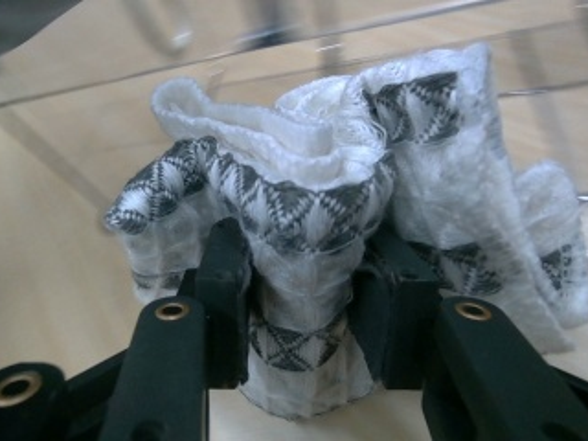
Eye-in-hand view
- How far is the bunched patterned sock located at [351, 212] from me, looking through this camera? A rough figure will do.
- About 7 cm.
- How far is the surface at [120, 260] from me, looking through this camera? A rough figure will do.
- About 18 cm.
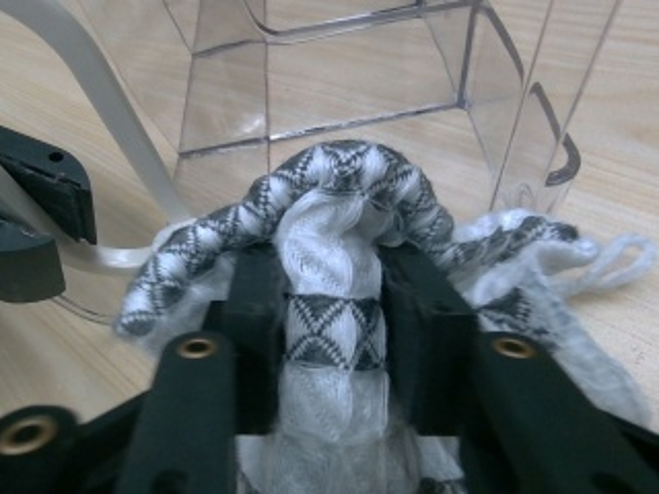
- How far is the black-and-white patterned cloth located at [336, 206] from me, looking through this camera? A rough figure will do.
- About 8 cm.
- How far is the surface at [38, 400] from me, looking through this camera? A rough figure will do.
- About 14 cm.
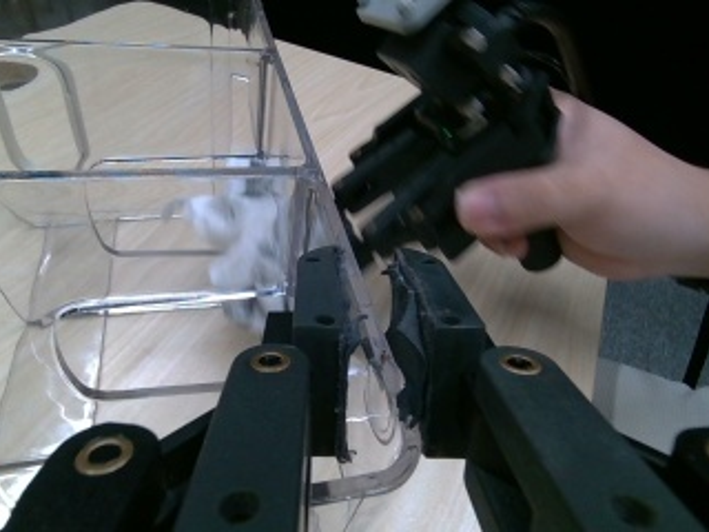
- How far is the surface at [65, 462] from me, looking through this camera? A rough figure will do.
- About 5 cm.
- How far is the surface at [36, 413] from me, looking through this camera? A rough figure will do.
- About 21 cm.
